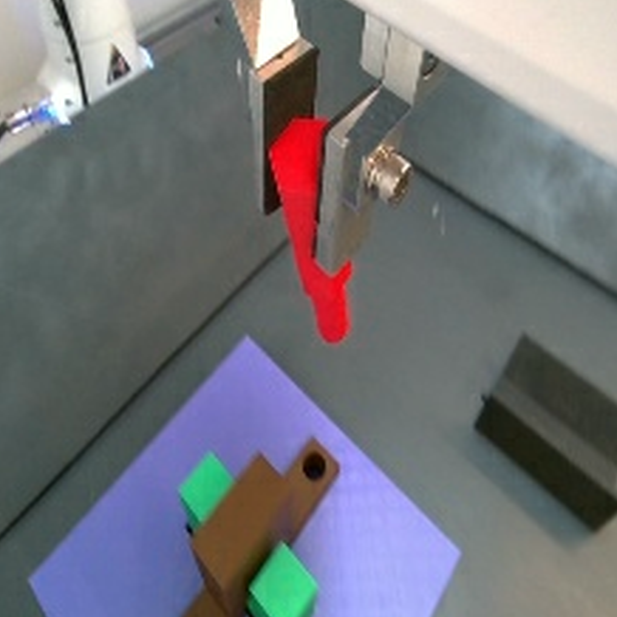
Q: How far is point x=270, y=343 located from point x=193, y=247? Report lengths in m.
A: 0.118 m
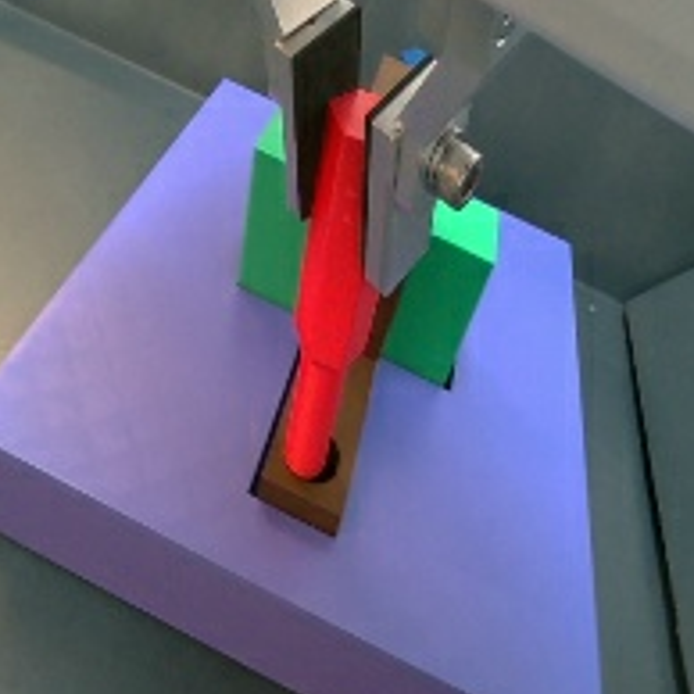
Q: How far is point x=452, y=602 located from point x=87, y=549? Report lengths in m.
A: 0.133 m
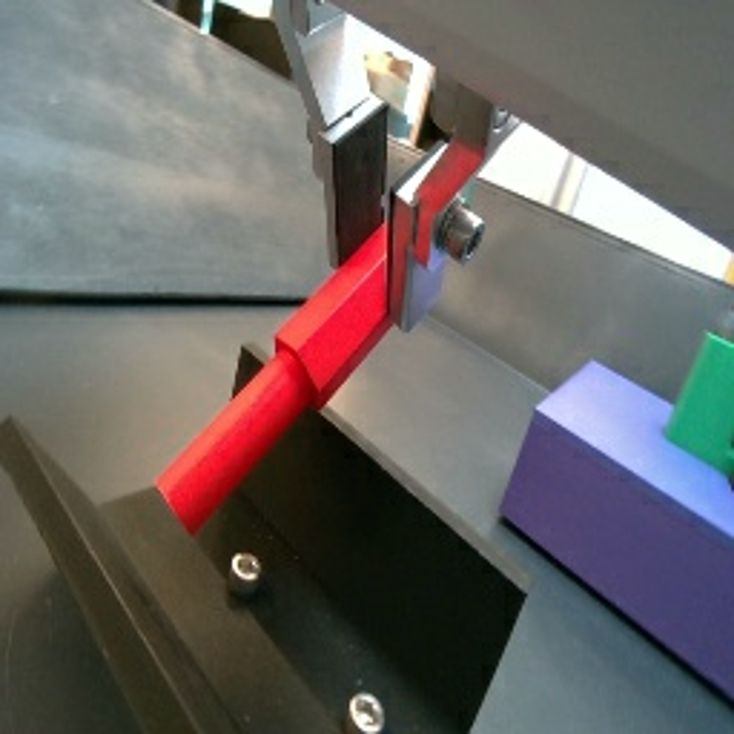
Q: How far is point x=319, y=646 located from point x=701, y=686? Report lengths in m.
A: 0.183 m
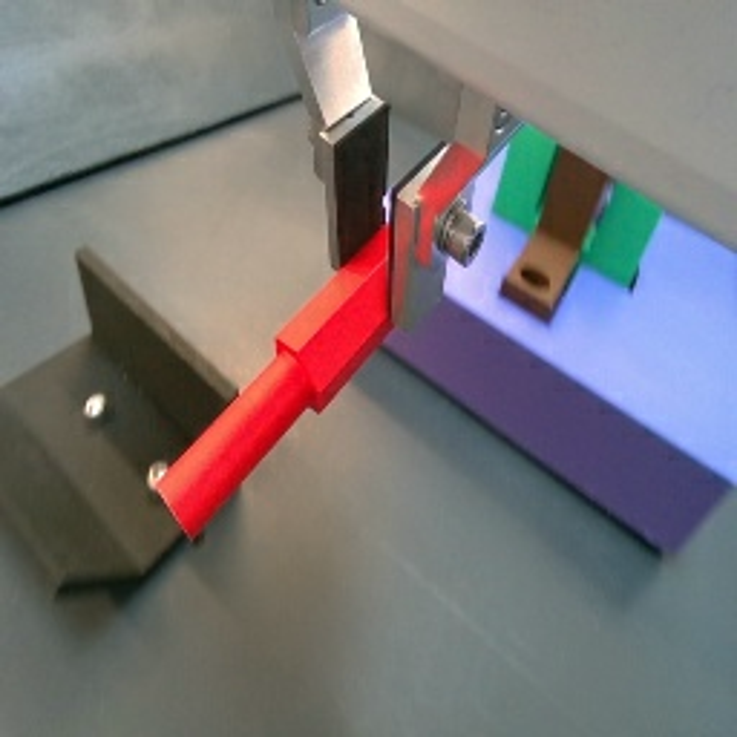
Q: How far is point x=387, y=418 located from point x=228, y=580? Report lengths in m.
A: 0.114 m
